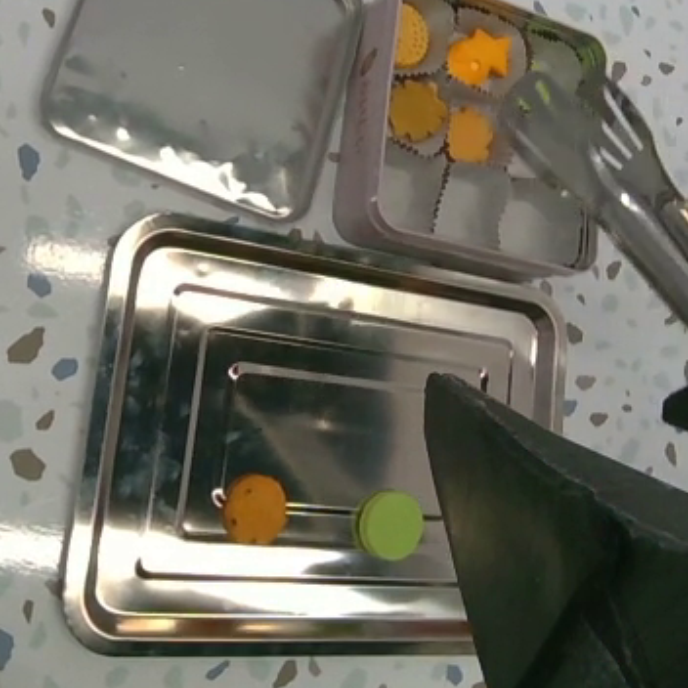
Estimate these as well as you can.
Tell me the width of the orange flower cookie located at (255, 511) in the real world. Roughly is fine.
4 cm
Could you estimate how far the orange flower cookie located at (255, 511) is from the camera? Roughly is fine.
47 cm
